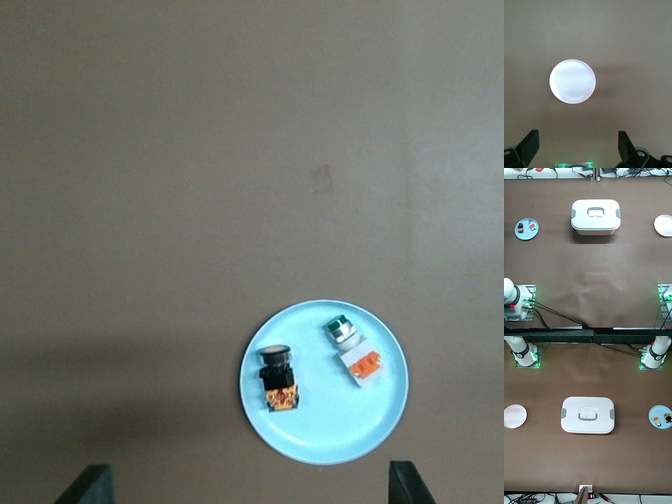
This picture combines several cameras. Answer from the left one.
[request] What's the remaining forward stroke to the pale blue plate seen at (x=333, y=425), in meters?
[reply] 0.359 m
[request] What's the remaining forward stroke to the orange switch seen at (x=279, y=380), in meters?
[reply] 0.334 m
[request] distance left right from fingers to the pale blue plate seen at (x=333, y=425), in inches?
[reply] 2.6 in to the right
